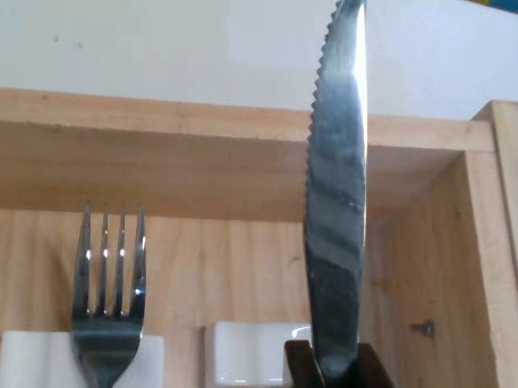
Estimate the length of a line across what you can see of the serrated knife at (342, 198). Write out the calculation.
True size ~ 1.4 cm
Edges: (305, 198), (365, 199)
Size in pixels = sqrt((365 - 305)**2 + (199 - 198)**2) = 60 px
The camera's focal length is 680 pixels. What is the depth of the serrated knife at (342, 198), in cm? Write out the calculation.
Depth = focal length * true size / size in pixels = 680 * 1.4 / 60 = 15.9 cm
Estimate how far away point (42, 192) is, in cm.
34.4
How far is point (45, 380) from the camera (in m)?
0.318
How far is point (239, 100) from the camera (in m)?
0.414
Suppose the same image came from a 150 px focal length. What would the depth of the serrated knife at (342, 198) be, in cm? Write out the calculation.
Depth = focal length * true size / size in pixels = 150 * 1.4 / 60 = 3.5 cm
